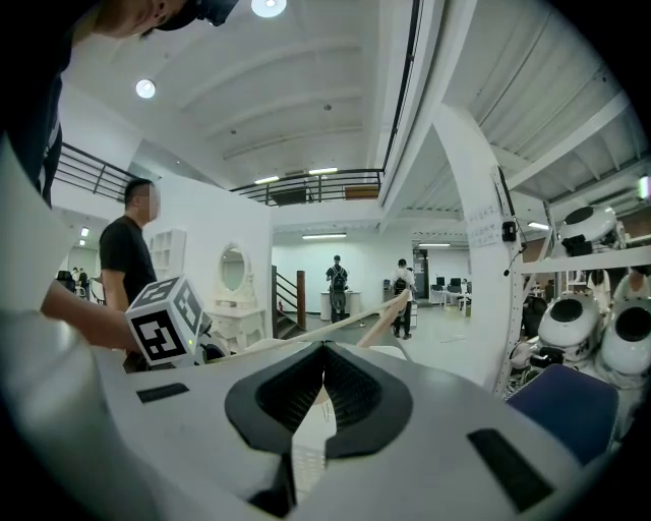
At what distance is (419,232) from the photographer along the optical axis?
4338 millimetres

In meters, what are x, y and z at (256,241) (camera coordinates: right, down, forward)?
(-0.898, -0.269, 1.869)

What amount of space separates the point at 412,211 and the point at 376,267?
71.03 inches

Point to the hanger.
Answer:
(356, 317)

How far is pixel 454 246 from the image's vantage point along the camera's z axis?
4.55 metres

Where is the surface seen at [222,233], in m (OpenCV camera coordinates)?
(-1.486, -0.413, 1.925)

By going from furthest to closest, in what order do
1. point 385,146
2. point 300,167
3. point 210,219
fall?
point 300,167 → point 385,146 → point 210,219

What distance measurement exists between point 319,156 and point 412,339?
21.200ft

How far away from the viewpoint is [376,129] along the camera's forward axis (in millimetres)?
3148

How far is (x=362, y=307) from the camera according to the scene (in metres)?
4.25

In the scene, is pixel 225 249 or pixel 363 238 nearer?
pixel 225 249

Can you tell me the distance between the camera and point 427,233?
4.37 meters

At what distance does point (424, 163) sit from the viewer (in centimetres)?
138.7

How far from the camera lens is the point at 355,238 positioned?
171.23 inches

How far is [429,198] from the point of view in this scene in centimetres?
259.8

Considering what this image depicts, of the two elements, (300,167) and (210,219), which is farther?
(300,167)

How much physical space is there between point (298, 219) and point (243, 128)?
149.31 inches

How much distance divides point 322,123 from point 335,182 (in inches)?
87.32
